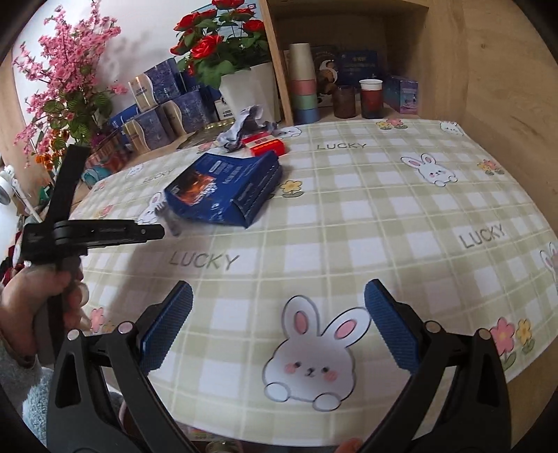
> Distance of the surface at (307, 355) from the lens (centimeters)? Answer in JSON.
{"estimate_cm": 14.2}
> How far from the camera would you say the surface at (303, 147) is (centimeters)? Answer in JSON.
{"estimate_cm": 38.1}
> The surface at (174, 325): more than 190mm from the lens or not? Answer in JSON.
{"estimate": false}
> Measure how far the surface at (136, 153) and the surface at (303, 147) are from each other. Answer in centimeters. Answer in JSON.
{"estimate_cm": 79.7}
